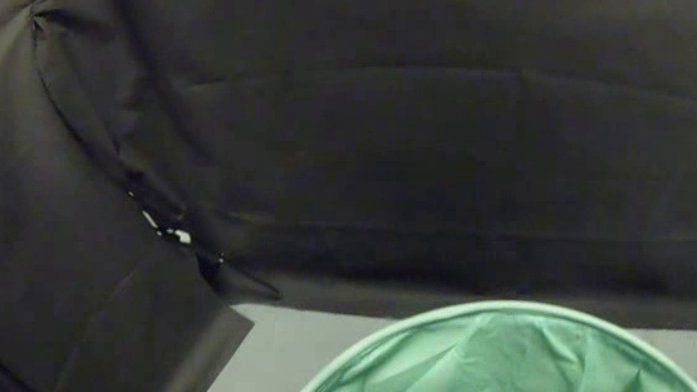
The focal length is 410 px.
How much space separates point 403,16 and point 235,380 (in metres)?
0.769

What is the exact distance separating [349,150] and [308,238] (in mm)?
223

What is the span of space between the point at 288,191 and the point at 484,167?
1.101 feet

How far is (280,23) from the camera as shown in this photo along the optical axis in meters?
0.538

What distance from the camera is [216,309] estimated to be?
80.8 centimetres

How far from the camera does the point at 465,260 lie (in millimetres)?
711

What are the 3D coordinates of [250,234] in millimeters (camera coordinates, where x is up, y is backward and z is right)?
(-77, -788, -197)

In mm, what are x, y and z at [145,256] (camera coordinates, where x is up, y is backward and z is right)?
(-100, -696, -394)

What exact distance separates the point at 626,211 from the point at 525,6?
1.397ft

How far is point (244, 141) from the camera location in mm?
674

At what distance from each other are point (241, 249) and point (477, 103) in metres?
0.552

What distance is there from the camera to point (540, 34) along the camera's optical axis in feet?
1.561

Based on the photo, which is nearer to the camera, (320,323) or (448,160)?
(448,160)

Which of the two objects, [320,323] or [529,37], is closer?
[529,37]

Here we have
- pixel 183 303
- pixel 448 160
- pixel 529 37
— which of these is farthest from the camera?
pixel 183 303

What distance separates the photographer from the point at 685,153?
1.599 feet

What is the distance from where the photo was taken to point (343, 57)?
557 millimetres

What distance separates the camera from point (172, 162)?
727mm

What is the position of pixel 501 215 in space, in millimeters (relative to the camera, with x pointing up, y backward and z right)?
(-32, -642, 256)

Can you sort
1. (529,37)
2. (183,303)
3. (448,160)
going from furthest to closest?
(183,303)
(448,160)
(529,37)

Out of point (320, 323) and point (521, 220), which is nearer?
point (521, 220)

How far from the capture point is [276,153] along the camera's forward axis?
0.675 metres

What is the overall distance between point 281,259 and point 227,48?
0.476 metres
